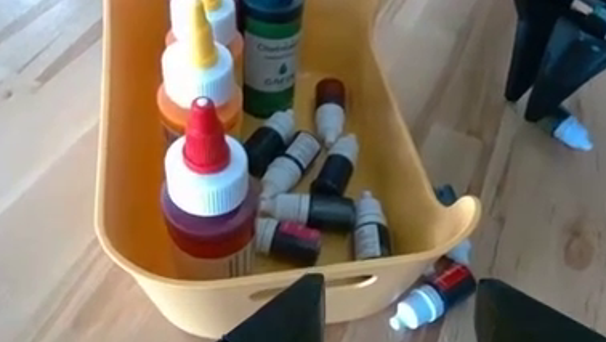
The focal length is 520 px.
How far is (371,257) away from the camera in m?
0.248

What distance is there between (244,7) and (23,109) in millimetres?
148

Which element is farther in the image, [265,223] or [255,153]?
[255,153]

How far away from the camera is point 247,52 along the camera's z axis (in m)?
0.287

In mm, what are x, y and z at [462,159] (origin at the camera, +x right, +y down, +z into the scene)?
(104, -7, 330)

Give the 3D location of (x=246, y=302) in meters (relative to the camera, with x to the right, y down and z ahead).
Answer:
(-0.020, 0.047, 0.186)

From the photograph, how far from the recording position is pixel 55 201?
0.283m

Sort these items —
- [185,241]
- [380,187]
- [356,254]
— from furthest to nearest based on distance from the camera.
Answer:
[380,187], [356,254], [185,241]

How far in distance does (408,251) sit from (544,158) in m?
0.152

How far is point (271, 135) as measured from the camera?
0.969ft

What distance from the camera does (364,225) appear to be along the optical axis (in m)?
0.261

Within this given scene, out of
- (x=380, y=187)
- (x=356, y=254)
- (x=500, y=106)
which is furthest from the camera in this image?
(x=500, y=106)

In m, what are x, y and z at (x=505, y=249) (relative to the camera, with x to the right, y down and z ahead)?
(0.117, 0.045, 0.287)

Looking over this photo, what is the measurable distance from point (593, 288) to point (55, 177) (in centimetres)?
30.4

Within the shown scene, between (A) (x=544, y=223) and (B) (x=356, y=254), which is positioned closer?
(B) (x=356, y=254)

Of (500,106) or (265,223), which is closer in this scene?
(265,223)

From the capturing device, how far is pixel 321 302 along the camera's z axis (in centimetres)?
10.0

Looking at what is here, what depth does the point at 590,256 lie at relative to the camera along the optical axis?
0.289 meters

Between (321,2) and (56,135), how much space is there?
168mm

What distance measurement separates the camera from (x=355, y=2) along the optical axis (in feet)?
0.987

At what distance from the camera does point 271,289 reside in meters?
0.183

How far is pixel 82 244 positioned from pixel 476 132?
0.819 feet

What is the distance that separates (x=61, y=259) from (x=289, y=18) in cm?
16.3
